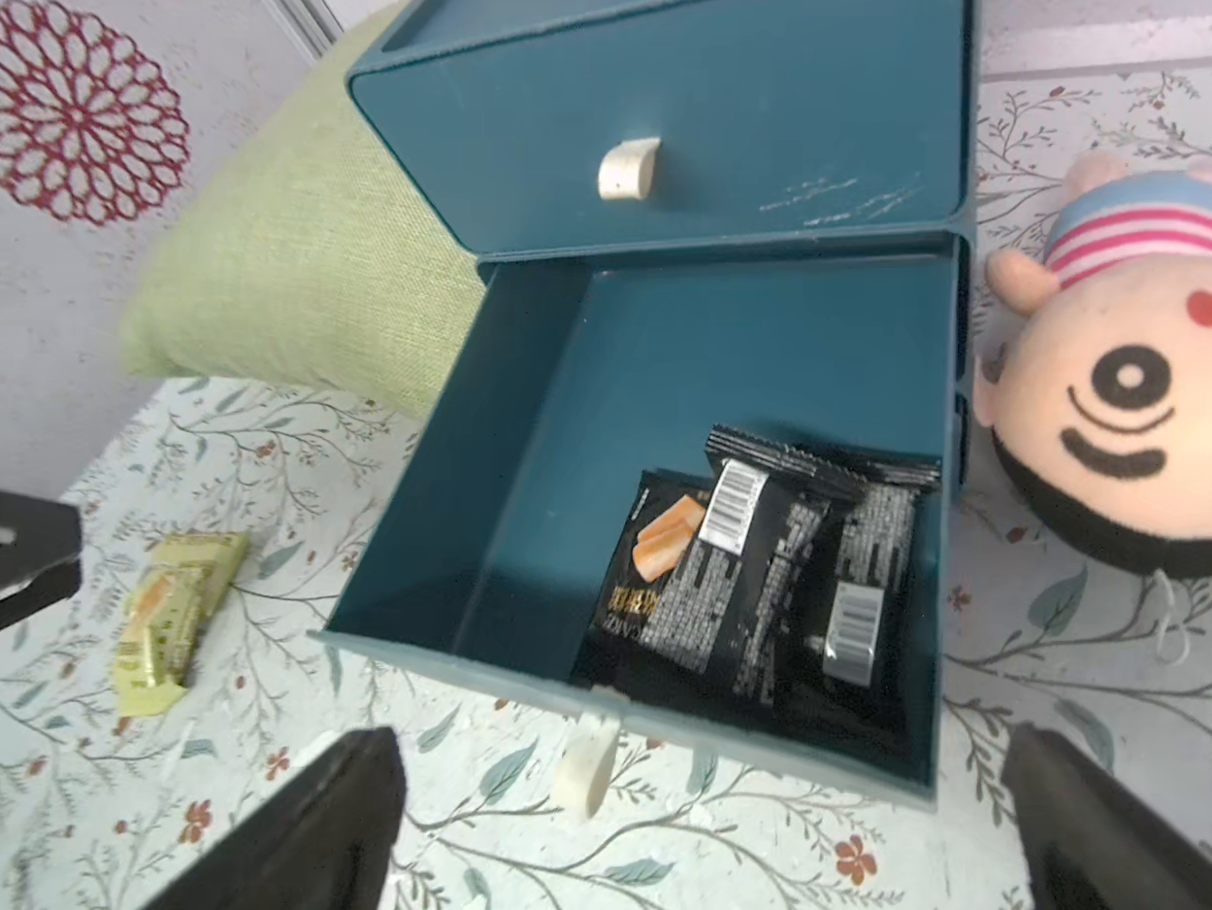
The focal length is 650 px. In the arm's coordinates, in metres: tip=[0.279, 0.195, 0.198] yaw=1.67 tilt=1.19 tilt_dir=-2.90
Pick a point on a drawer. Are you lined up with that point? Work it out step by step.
Drawer: pixel (421, 477)
Spot straight below the gripper: (877, 903)
Offset right in the image ≈ -0.130 m
Offset up in the image ≈ 0.110 m
Image right, in the arm's axes = (cos(yaw), sin(yaw)) = (cos(1.67), sin(1.67)) = (-0.099, 0.995)
Image up, in the arm's axes = (-sin(yaw), cos(yaw)) = (-0.995, -0.099)
Move = offset right * image right + offset up * image up = -0.130 * (-0.099, 0.995) + 0.110 * (-0.995, -0.099) = (-0.097, -0.140) m
Target = tip + move = (0.279, 0.195) + (-0.097, -0.140) = (0.182, 0.055) m
Length of the move = sqrt((-0.097)^2 + (-0.140)^2) = 0.170 m
Lined up (within 0.02 m)? 0.170 >= 0.02, so no
